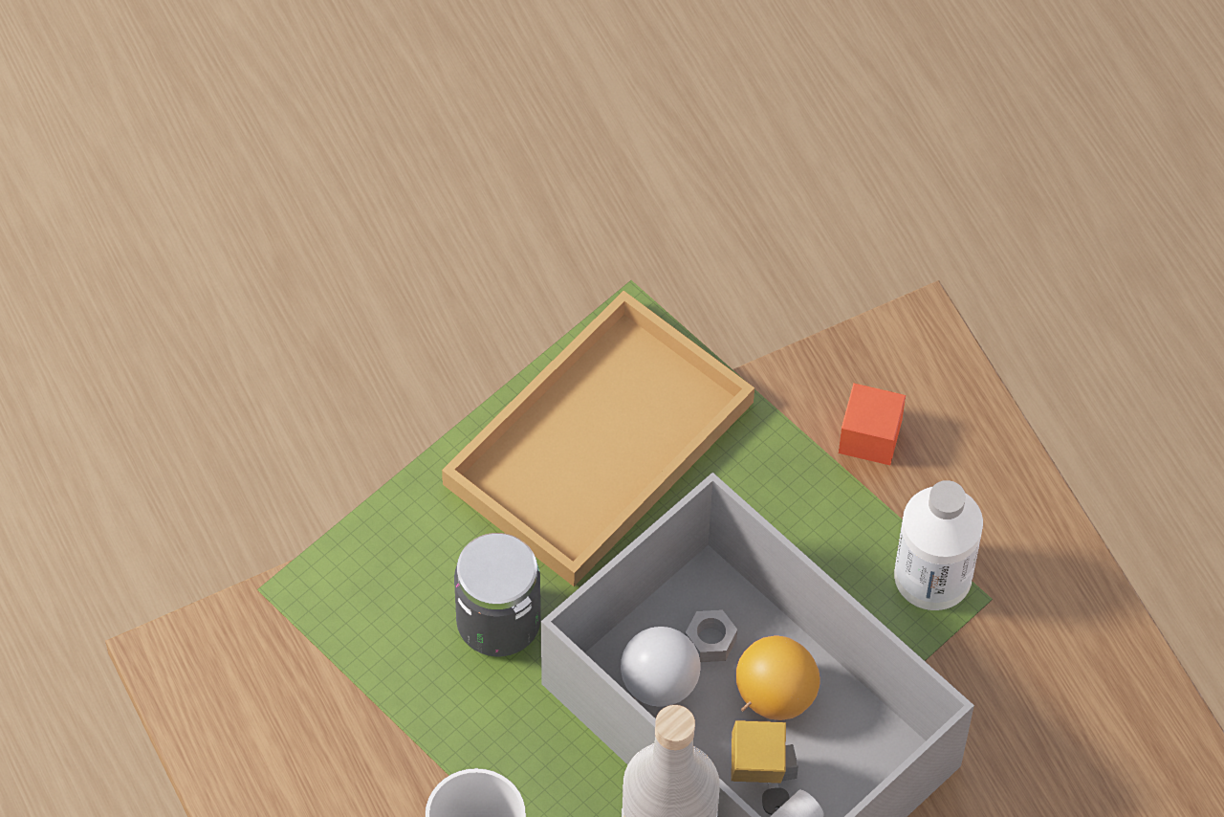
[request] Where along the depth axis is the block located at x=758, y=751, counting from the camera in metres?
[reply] Around 3.22 m
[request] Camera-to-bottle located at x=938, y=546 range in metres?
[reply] Around 3.27 m
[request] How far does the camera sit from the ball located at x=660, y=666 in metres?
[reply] Around 3.25 m
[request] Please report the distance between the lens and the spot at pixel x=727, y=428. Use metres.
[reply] Around 3.45 m
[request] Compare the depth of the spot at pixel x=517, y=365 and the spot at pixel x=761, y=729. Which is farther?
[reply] The spot at pixel x=517, y=365
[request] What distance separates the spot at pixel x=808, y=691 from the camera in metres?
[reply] Around 3.27 m
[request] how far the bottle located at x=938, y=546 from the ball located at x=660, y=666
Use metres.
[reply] Around 0.25 m
